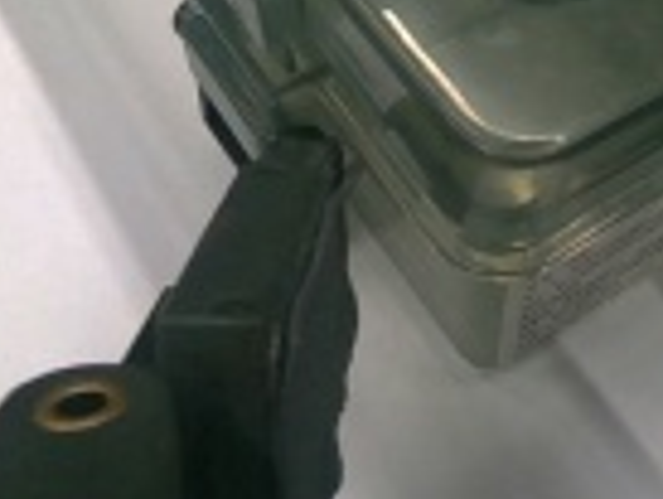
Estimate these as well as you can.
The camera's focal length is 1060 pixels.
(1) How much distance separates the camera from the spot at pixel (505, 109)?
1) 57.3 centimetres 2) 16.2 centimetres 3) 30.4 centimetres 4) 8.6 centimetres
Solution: 4
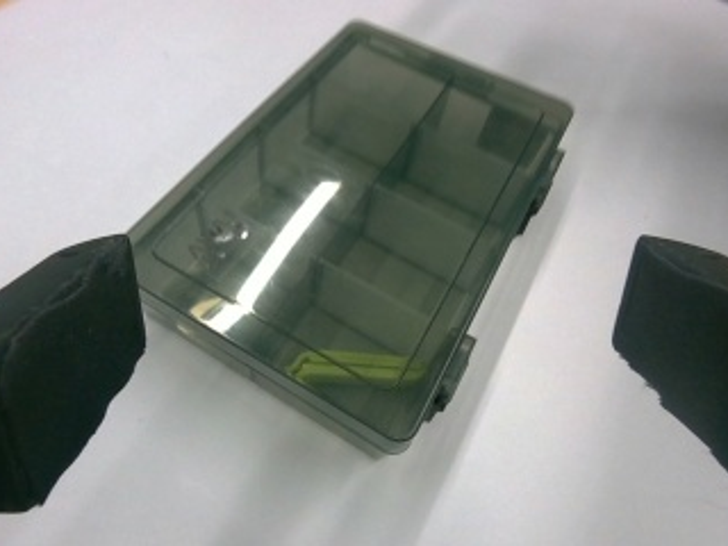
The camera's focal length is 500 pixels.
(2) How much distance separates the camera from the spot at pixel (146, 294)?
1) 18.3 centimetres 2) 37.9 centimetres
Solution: 1
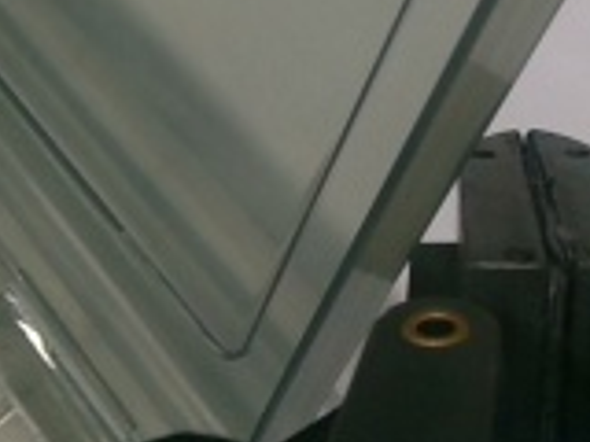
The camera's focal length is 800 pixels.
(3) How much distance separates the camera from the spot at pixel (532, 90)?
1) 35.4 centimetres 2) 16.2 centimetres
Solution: 2
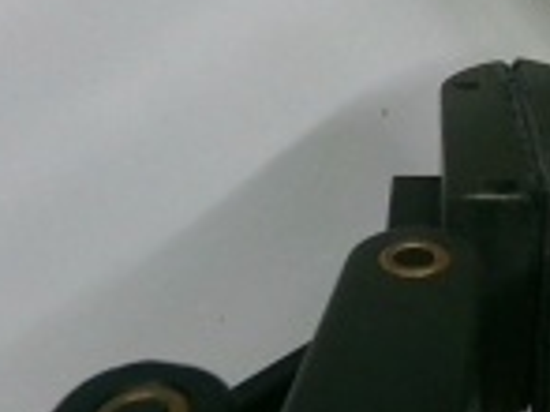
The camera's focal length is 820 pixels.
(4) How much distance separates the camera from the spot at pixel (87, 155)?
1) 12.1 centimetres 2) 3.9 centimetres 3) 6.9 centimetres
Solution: 1
